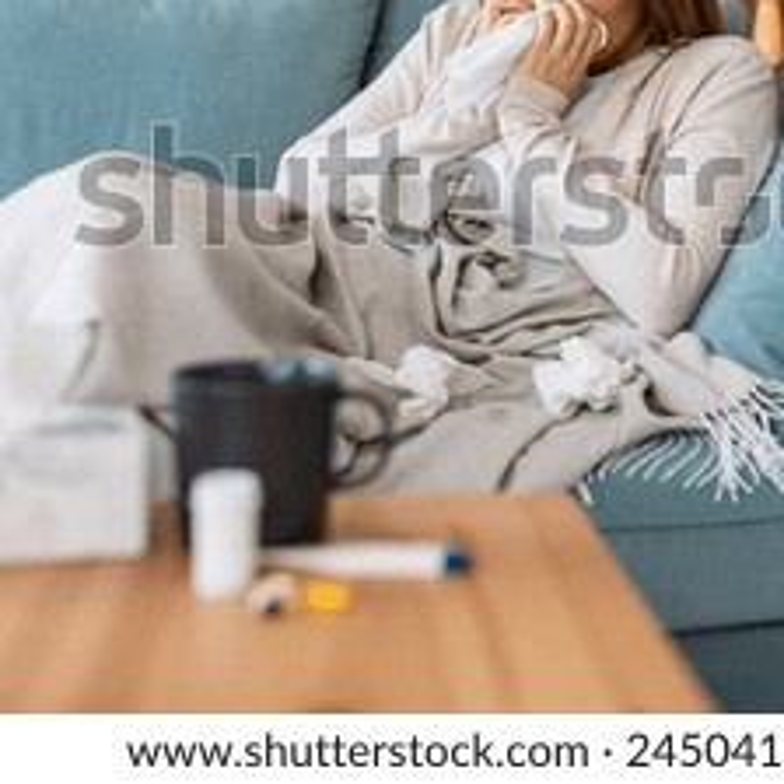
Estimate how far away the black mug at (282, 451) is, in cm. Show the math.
Opposite edges: (171, 438), (393, 438)
Physical span ~ 9.9 cm
Span in pixels = 393 - 171 = 222 px
Focal length ~ 1610 px
Depth = focal length * physical span / span in pixels = 1610 * 9.9 / 222 = 71.8 cm
